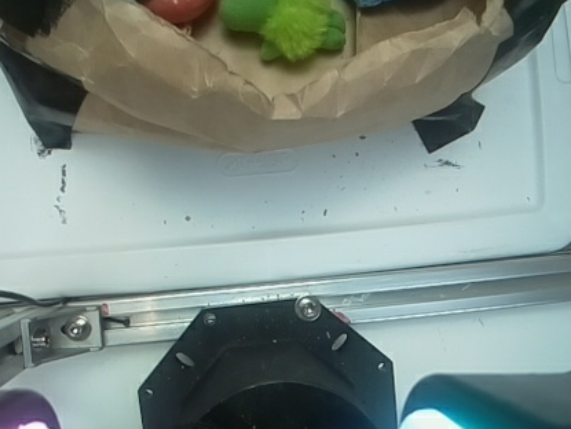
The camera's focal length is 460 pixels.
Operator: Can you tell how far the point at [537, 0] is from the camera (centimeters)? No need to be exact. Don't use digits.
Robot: Seventeen centimetres.
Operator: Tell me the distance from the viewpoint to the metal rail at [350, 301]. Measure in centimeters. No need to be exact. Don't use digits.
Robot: Twenty-six centimetres.
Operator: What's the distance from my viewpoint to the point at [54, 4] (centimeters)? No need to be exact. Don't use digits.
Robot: Fifteen centimetres.
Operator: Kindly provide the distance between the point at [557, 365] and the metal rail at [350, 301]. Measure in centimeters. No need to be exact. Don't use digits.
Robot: Thirteen centimetres.
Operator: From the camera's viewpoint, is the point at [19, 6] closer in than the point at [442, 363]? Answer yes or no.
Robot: Yes.
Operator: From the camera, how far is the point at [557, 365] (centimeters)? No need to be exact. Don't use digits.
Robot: Twenty-seven centimetres.
